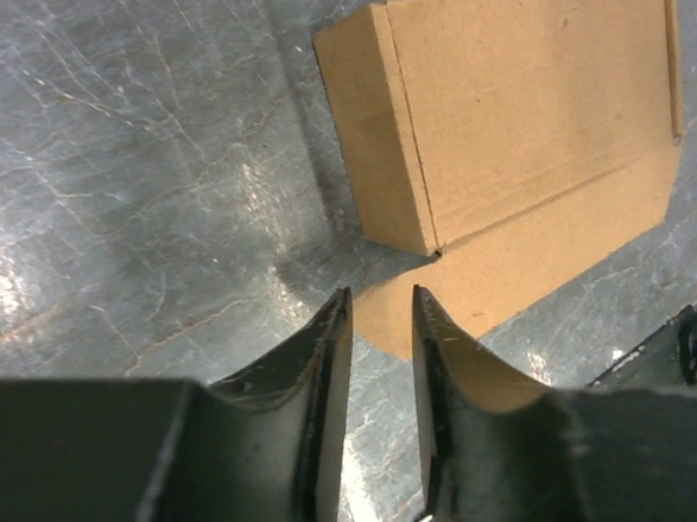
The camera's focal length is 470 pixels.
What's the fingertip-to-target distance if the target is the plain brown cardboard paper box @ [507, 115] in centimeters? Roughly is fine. roughly 9 cm
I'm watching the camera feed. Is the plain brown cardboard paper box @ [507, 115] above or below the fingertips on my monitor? above
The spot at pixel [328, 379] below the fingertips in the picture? yes
